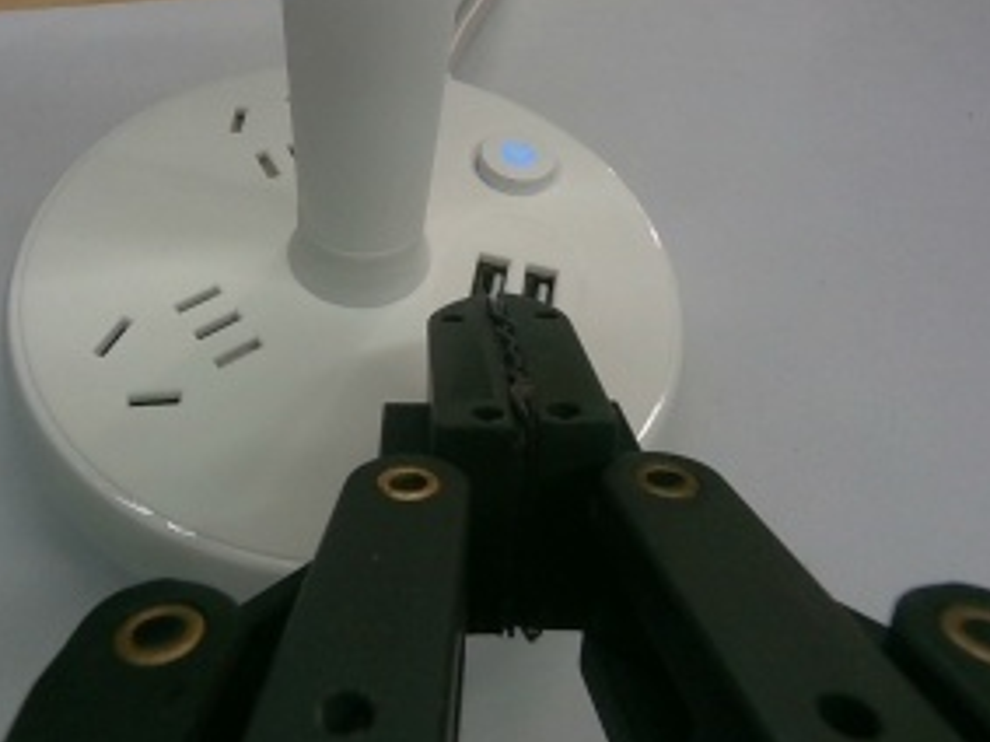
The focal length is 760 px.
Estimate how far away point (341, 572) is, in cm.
6.1
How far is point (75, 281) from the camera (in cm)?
12.5
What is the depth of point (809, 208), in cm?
19.9
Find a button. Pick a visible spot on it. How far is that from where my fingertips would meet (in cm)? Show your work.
Where the fingertips would meet: pixel (484, 386), depth ~ 11.4 cm
Button: pixel (515, 159), depth ~ 14.9 cm
Ahead = object depth - fingertip depth = 14.9 - 11.4 = 3.5 cm
Right of the fingertips ~ 0.9 cm
Down from the fingertips ~ -4.2 cm
Straight-line distance = sqrt(ahead**2 + right**2 + down**2) = sqrt(3.5**2 + 0.9**2 + (-4.2)**2) = 5.5 cm
